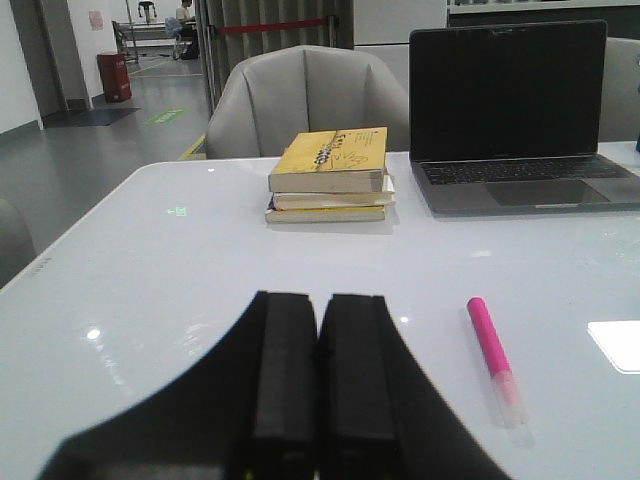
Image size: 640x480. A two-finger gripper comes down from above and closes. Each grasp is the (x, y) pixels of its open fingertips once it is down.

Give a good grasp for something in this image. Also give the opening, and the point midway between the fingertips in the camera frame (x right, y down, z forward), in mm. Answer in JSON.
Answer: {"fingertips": [[465, 345], [511, 346]], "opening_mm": 35, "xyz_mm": [131, 100, 386]}

